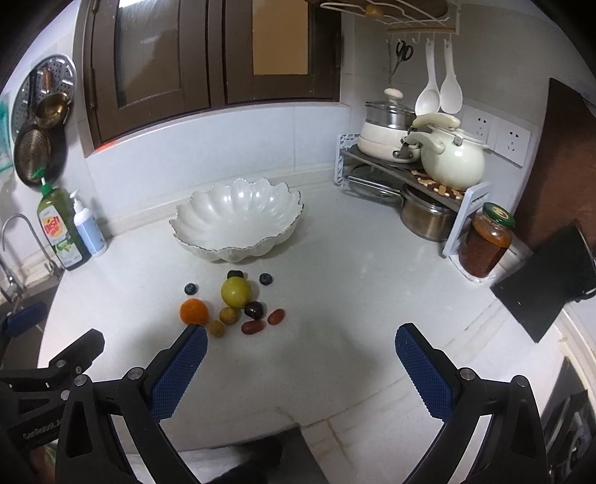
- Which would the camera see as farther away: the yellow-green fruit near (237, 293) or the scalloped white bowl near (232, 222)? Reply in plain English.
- The scalloped white bowl is the more distant one.
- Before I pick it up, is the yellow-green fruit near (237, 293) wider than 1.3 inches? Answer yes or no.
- yes
